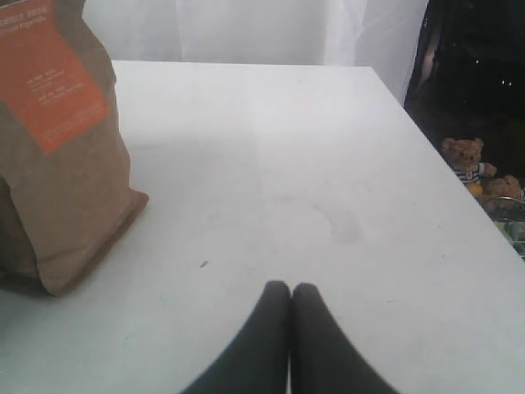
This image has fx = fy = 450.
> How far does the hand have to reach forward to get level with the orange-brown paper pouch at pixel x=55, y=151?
179mm
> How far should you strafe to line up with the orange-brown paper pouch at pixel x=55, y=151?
147mm left
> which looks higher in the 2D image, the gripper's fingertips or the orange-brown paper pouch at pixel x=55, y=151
the orange-brown paper pouch at pixel x=55, y=151
